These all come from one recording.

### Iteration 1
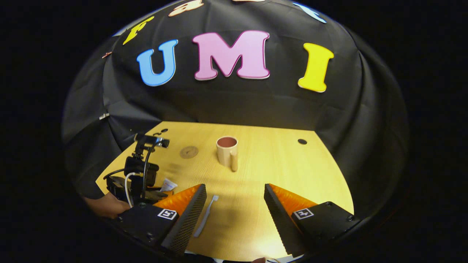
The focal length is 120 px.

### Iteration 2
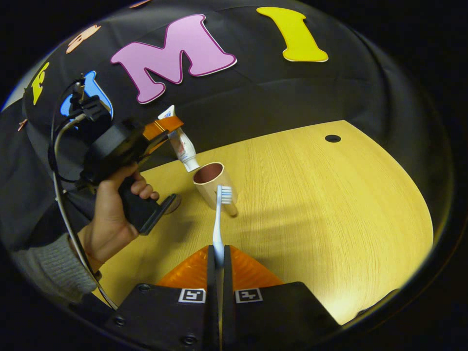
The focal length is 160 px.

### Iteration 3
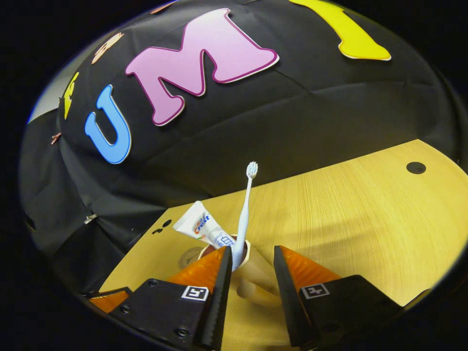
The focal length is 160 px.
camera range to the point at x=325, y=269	0.077 meters
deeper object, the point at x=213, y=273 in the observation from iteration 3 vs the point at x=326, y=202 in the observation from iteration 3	The point at x=326, y=202 in the observation from iteration 3
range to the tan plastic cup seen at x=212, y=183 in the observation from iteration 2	0.307 meters
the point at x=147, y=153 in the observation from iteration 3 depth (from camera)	0.463 meters
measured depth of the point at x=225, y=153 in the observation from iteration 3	0.411 meters
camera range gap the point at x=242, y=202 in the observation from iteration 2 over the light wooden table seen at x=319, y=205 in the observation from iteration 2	0.084 meters
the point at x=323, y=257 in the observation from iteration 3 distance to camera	0.173 meters
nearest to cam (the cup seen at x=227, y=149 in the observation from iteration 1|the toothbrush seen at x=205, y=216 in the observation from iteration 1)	The toothbrush
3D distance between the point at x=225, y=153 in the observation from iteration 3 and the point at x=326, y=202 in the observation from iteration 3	0.282 meters
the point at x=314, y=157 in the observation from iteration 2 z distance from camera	0.395 meters
